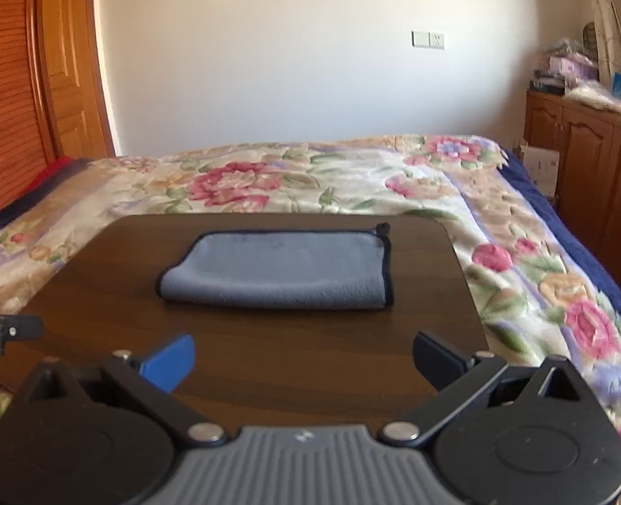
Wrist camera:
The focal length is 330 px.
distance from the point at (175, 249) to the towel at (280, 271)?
199 mm
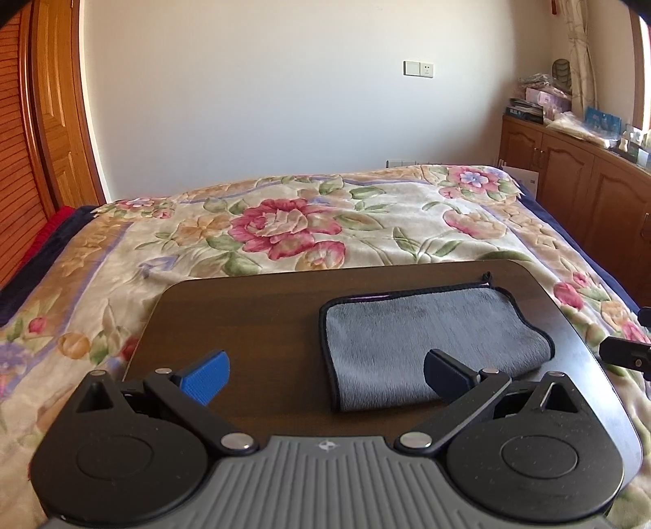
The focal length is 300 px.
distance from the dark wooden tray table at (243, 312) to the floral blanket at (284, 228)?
290 mm
